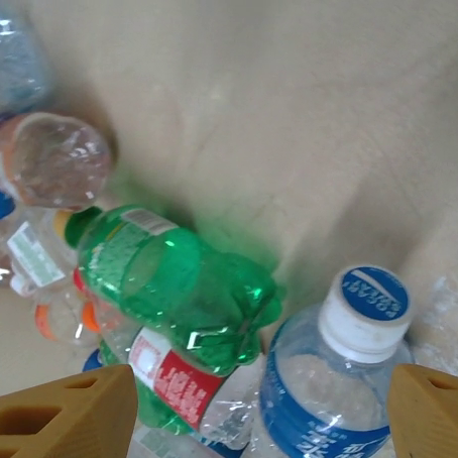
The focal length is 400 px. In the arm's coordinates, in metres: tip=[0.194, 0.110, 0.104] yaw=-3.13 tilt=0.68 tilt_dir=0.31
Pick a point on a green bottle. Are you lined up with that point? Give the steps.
Green bottle: pixel (172, 272)
Going straight down, the gripper lands at: (410, 214)
Gap right in the image ≈ -0.092 m
Gap up in the image ≈ -0.048 m
Image right, in the arm's axes = (cos(yaw), sin(yaw)) = (cos(-3.13), sin(-3.13)) = (-1.000, -0.012)
Image up, in the arm's axes = (-sin(yaw), cos(yaw)) = (0.012, -1.000)
Move = gap right × image right + gap up × image up = -0.092 × (-1.000, -0.012) + (-0.048) × (0.012, -1.000) = (0.091, 0.049) m
Target = tip + move = (0.194, 0.110) + (0.091, 0.049) = (0.285, 0.159) m
Distance to move = √(0.091² + 0.049²) = 0.103 m
Lined up (within 0.02 m)? 0.103 ≥ 0.02, so no
